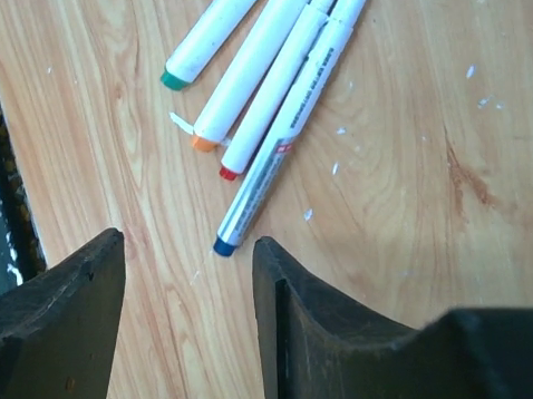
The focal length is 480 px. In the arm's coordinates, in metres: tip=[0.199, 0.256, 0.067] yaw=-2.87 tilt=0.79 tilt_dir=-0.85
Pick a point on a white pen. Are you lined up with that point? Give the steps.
White pen: at (264, 105)
Where the gripper would land if it went straight down: (237, 212)
Gap right in the picture ~ 0.011 m
Gap up in the picture ~ 0.042 m
Picture right, in the arm's axes = (cos(yaw), sin(yaw)) = (cos(-2.87), sin(-2.87)) = (-0.963, -0.268)
Picture up, in the arm's axes = (-sin(yaw), cos(yaw)) = (0.268, -0.963)
Move = gap right * picture right + gap up * picture up = 0.011 * (-0.963, -0.268) + 0.042 * (0.268, -0.963) = (0.001, -0.043) m
Target = tip + move = (0.199, 0.256) + (0.001, -0.043) = (0.200, 0.213) m
Length of the move = sqrt(0.001**2 + (-0.043)**2) = 0.043 m
Lined up (within 0.02 m)? 0.043 >= 0.02, so no
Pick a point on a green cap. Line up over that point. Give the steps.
Green cap: at (170, 79)
Where the gripper would land if it went straight down: (237, 212)
Gap right in the picture ~ -0.028 m
Gap up in the picture ~ 0.051 m
Picture right, in the arm's axes = (cos(yaw), sin(yaw)) = (cos(-2.87), sin(-2.87)) = (-0.963, -0.268)
Picture up, in the arm's axes = (-sin(yaw), cos(yaw)) = (0.268, -0.963)
Move = gap right * picture right + gap up * picture up = -0.028 * (-0.963, -0.268) + 0.051 * (0.268, -0.963) = (0.041, -0.042) m
Target = tip + move = (0.199, 0.256) + (0.041, -0.042) = (0.240, 0.214) m
Length of the move = sqrt(0.041**2 + (-0.042)**2) = 0.059 m
Already lined up (within 0.02 m)? 0.059 >= 0.02, so no
